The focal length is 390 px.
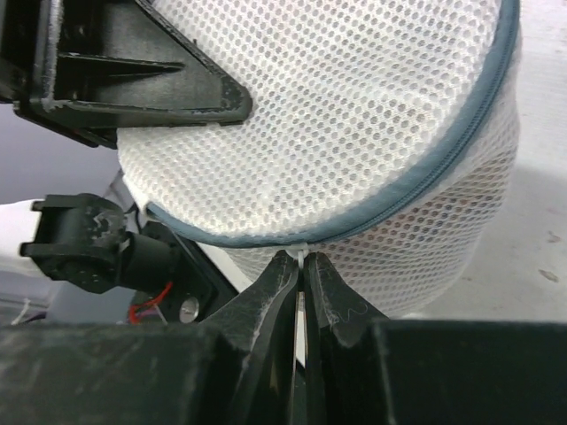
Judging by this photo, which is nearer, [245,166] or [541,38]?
[245,166]

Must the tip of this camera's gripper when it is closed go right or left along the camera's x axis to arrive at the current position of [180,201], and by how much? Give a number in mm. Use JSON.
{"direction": "left", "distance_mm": 46}

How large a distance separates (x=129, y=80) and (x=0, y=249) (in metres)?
0.289

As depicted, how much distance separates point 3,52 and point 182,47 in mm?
67

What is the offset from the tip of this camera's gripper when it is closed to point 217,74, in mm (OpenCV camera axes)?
(-35, -77, 16)

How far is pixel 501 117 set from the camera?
12.2 cm

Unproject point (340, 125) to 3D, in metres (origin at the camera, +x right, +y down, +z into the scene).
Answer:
(0.021, -0.031, 0.136)

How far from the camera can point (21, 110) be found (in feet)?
0.542

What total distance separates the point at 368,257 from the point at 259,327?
8.2 centimetres

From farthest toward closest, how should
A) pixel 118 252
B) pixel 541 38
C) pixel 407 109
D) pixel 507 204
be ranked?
pixel 118 252
pixel 541 38
pixel 507 204
pixel 407 109

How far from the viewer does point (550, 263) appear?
0.223 m

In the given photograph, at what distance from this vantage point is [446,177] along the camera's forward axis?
120 mm

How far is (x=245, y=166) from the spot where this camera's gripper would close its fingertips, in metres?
0.042

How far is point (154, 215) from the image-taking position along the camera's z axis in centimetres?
15.8

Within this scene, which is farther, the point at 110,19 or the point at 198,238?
the point at 110,19

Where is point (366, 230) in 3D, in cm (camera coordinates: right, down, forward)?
(2.7, 0.6, 12.5)

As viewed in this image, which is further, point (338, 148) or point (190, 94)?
point (190, 94)

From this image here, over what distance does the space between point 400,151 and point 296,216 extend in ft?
0.131

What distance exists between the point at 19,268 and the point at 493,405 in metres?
0.438

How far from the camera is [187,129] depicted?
0.170m

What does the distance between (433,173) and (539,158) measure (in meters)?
0.184

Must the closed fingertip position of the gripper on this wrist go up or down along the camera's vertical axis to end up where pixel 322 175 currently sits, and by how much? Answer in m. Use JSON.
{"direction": "up", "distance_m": 0.031}

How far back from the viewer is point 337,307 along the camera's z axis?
87 millimetres

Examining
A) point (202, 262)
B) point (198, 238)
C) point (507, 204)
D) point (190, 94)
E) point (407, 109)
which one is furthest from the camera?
point (202, 262)

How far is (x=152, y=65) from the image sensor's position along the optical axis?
0.167 metres

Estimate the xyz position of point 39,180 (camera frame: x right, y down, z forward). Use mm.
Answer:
(-386, -51, 632)

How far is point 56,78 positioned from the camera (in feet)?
0.525
